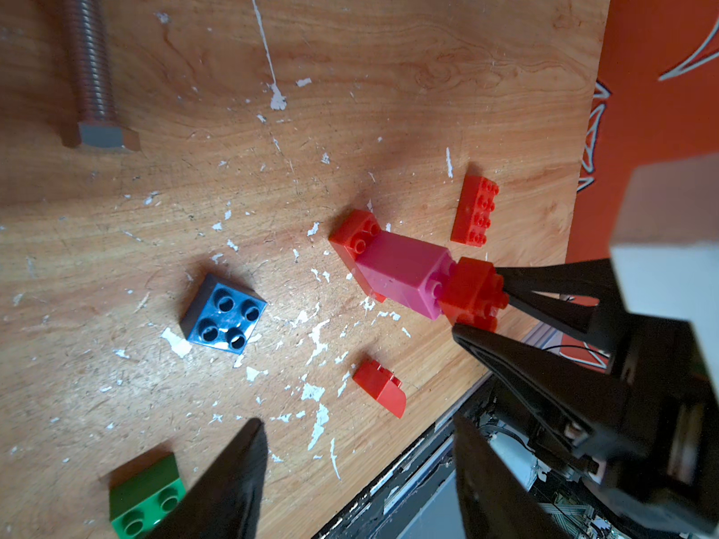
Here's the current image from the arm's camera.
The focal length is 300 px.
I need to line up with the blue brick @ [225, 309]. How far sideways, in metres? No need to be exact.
0.07 m left
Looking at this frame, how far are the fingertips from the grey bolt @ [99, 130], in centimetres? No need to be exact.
14 cm
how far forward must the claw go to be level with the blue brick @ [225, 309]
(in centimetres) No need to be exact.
7 cm
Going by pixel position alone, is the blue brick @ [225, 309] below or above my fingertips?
above
